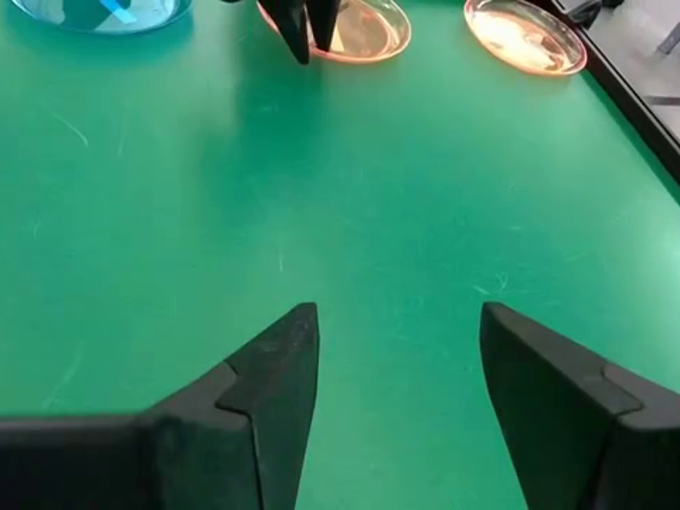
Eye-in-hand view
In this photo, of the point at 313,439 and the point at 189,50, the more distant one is the point at 189,50.
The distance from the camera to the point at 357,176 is 35.3 cm.
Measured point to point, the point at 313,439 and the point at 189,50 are 32.8 cm apart.
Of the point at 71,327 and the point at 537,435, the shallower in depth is the point at 537,435.
